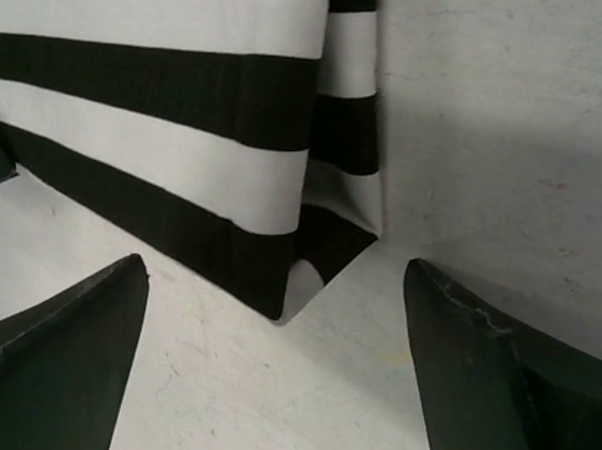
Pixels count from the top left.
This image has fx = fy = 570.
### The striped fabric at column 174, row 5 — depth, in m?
0.164 metres.

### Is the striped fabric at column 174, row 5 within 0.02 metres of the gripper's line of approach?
No.

